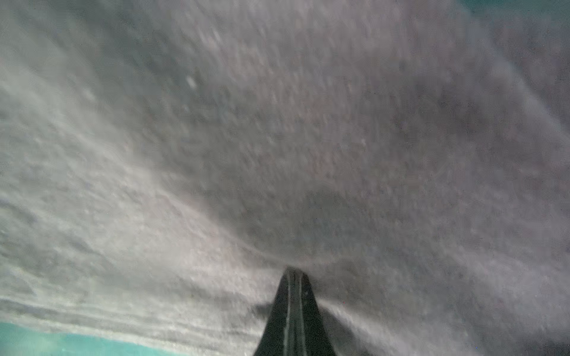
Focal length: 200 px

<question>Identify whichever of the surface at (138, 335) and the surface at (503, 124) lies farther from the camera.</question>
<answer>The surface at (138, 335).</answer>
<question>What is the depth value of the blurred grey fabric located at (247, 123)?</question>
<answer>About 7.0 centimeters.</answer>
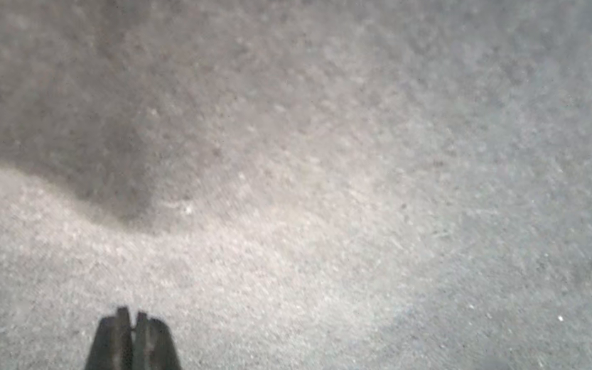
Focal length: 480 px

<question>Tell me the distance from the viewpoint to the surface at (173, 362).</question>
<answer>About 8.7 centimeters.</answer>
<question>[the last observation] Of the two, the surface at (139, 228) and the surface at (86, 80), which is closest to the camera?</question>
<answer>The surface at (86, 80).</answer>
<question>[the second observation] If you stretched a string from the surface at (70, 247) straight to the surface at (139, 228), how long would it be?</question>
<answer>About 1.8 centimeters.</answer>
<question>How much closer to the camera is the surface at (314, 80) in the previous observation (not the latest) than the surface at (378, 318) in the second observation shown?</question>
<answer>12.9 centimeters.</answer>
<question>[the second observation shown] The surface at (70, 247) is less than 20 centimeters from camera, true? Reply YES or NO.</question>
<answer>YES.</answer>
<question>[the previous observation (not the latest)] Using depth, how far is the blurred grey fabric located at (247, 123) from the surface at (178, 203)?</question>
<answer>About 4.2 centimeters.</answer>
